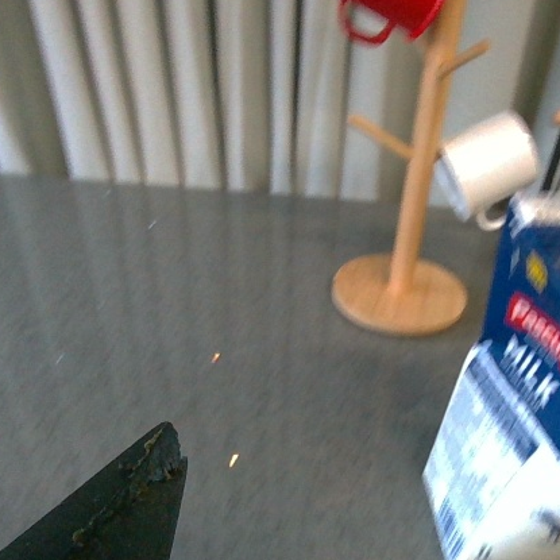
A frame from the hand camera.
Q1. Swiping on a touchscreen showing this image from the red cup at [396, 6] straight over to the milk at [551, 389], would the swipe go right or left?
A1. right

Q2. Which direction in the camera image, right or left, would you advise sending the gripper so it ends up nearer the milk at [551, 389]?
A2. right

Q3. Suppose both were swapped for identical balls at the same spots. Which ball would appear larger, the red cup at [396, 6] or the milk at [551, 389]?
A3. the milk

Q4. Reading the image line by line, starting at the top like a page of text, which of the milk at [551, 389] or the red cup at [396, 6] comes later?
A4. the milk

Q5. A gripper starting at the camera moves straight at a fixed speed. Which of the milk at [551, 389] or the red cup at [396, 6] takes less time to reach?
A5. the milk

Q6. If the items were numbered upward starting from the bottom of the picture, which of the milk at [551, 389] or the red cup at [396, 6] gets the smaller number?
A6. the milk

